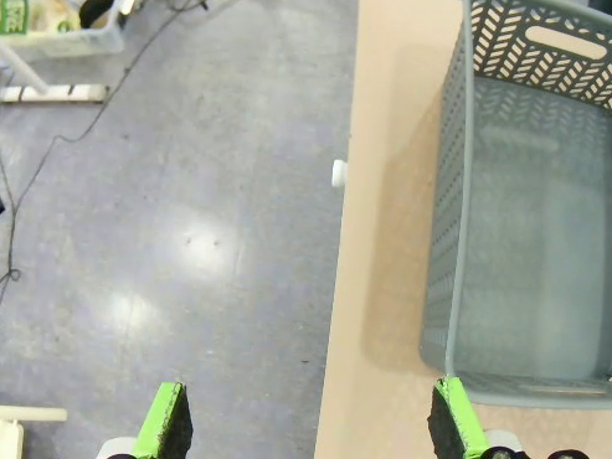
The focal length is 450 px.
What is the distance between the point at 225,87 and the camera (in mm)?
1391

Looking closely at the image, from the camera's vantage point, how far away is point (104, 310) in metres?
1.25

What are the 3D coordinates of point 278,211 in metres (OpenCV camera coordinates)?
(-0.078, -0.052, 1.290)

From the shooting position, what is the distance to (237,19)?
145.4 cm

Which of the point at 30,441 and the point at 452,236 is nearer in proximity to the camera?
the point at 452,236

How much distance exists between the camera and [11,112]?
4.741ft

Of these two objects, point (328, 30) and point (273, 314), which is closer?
point (273, 314)

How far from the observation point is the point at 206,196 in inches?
51.61

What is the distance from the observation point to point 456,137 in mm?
307

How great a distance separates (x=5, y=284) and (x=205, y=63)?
1.02 meters

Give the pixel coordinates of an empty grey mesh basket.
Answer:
(554, 206)

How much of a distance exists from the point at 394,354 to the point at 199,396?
0.97 m

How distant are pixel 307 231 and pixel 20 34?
4.357 ft

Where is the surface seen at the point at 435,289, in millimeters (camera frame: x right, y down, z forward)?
(95, 44, 319)

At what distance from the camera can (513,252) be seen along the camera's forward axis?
370 mm

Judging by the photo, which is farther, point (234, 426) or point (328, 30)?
point (328, 30)

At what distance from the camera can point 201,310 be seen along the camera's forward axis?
1237 mm

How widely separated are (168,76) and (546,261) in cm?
136.4
